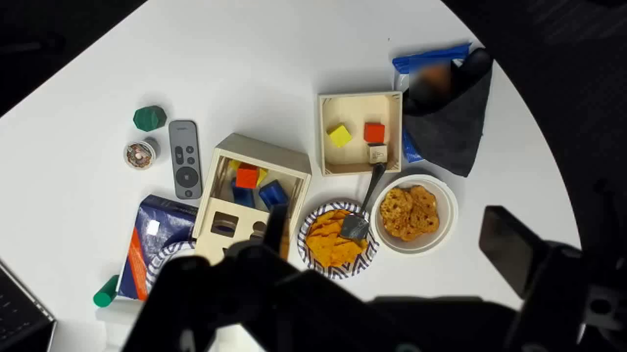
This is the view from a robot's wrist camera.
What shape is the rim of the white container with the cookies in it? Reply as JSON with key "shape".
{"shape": "round"}
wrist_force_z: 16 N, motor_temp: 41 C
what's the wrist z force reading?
16 N
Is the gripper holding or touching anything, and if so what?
It appears to be holding a dark spatula over the patterned bowl of orange chips, though the grip itself is hard to see.
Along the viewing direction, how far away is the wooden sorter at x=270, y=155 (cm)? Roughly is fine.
~56 cm
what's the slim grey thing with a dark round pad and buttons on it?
a remote control
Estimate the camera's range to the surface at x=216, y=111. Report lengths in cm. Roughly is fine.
~61 cm
